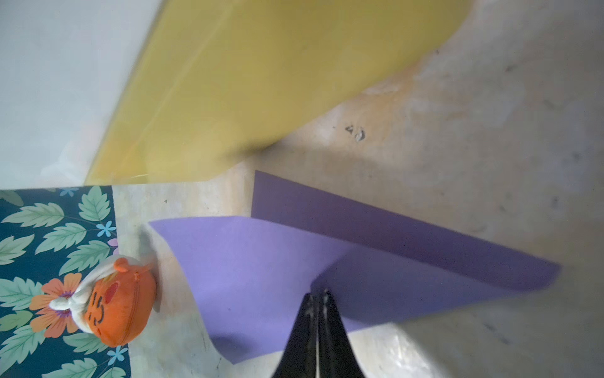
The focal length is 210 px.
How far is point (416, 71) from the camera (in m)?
0.085
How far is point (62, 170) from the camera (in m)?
0.098
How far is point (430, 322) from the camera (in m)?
0.085
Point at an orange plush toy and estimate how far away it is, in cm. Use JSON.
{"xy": [110, 303], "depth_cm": 24.5}
